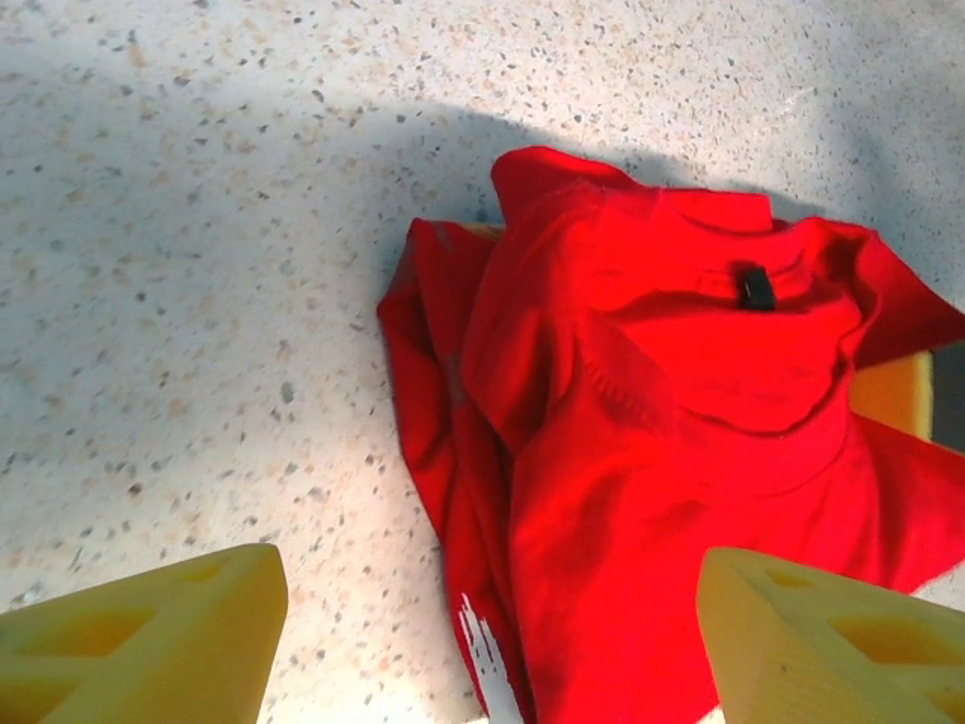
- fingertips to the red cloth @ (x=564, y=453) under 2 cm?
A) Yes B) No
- B
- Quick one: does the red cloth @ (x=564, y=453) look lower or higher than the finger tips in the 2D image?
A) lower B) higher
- B
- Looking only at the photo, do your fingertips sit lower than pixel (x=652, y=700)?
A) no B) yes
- A
